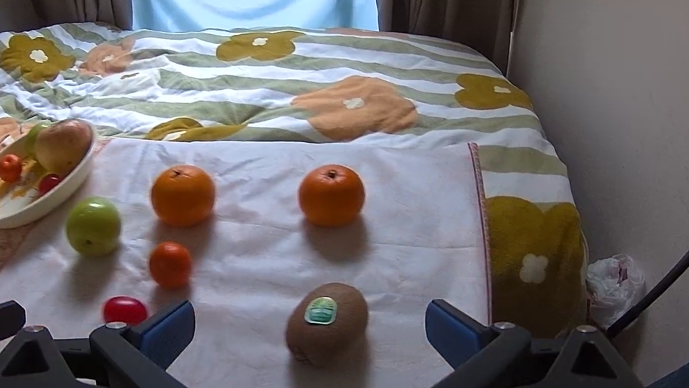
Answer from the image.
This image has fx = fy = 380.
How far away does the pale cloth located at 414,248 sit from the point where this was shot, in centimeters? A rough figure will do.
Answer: Approximately 30 cm
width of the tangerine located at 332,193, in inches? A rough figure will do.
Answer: Approximately 2 in
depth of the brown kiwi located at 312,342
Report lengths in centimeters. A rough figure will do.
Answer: Approximately 22 cm
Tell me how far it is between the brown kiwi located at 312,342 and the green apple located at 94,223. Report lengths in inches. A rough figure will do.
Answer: Approximately 8 in
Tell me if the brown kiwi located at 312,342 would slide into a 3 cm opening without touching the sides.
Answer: No
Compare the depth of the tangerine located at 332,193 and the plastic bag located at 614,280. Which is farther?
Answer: The plastic bag
